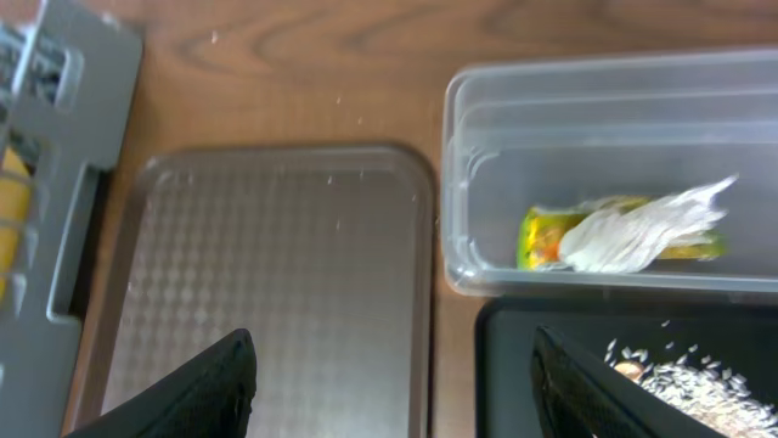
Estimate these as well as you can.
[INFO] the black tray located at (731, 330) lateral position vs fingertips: 0.24m to the right
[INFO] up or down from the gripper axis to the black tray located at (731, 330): down
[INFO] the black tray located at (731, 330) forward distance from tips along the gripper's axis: 0.15m
